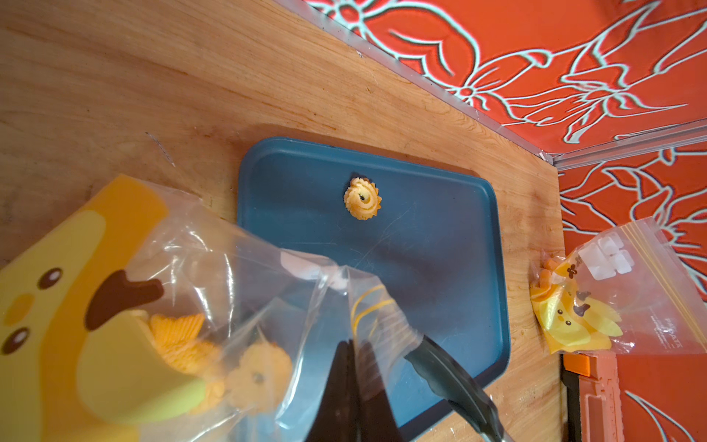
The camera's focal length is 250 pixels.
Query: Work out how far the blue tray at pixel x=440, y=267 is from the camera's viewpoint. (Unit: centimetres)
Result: 31.3 centimetres
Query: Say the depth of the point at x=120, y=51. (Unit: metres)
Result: 0.157 metres
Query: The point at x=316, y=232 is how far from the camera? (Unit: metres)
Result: 0.218 metres
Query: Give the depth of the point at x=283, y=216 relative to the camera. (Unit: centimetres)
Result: 20.3 centimetres
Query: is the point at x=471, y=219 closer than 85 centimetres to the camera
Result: yep
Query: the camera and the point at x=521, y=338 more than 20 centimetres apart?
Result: yep
